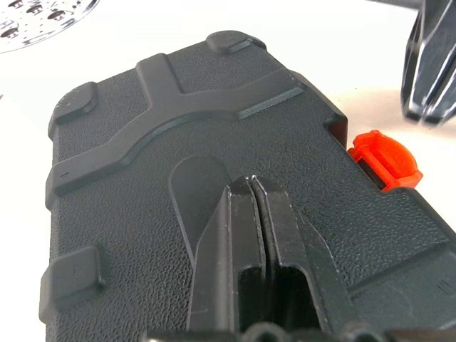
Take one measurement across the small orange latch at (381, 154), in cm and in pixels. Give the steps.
Actual size ~ 2.8 cm
Edge pixels: (362, 134), (413, 187)
Size in the image = sqrt((413 - 362)**2 + (187 - 134)**2) = 74 px
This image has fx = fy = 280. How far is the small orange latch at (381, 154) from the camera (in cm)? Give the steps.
Depth = focal length * actual size / size in the image = 280 * 2.8 / 74 = 10.6 cm
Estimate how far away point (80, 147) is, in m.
0.14
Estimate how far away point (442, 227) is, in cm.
9.4
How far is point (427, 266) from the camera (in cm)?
8.8
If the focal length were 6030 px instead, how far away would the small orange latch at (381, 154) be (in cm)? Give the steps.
Depth = focal length * actual size / size in the image = 6030 * 2.8 / 74 = 228.2 cm
